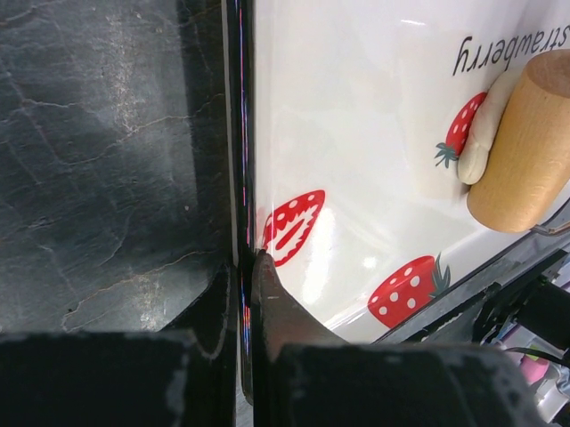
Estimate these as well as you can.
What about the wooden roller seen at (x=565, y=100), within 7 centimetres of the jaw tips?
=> no
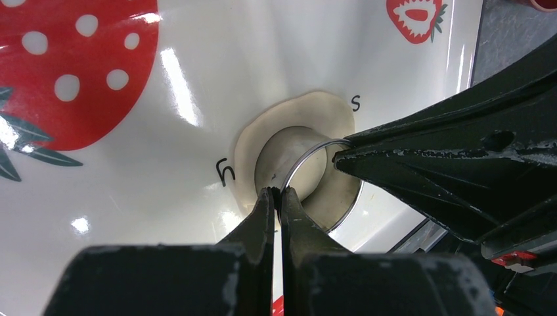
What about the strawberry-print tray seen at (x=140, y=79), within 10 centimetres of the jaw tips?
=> yes
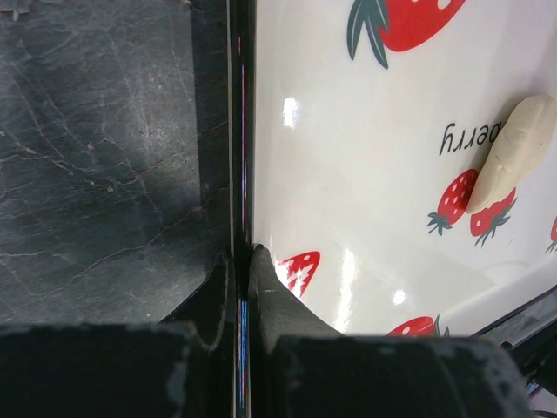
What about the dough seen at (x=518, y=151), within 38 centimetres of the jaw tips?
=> yes
